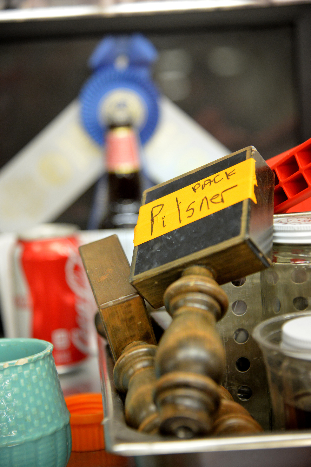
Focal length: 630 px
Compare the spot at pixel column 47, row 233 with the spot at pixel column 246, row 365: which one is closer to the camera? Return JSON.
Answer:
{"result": "spot at pixel column 246, row 365"}
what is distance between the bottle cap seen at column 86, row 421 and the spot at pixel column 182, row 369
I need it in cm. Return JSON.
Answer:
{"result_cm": 17.5}
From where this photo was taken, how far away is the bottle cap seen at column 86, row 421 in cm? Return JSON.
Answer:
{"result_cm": 43.2}
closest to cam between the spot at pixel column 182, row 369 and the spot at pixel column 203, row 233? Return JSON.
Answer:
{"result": "spot at pixel column 182, row 369"}
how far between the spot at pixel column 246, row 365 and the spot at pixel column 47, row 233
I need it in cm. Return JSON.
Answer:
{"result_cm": 30.9}
